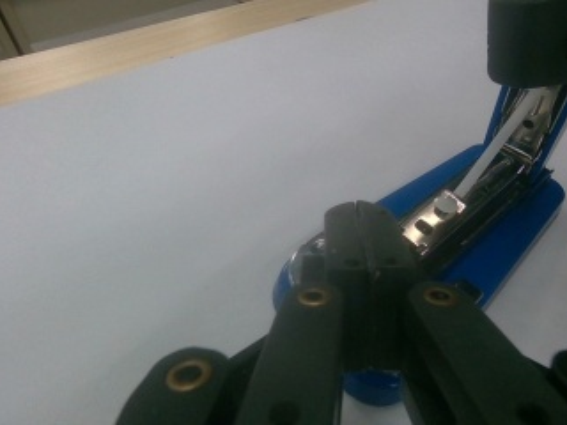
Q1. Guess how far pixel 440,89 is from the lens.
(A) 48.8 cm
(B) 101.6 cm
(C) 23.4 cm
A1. C

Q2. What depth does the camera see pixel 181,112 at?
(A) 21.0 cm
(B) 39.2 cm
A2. A

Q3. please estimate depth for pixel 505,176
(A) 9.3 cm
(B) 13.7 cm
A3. B

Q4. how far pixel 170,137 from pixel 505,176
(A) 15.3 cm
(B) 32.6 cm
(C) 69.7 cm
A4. A

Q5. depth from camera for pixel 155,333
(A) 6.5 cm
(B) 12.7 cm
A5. B

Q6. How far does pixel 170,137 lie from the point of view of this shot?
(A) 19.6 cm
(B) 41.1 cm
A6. A

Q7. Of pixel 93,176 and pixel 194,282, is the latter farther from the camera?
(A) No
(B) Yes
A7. A

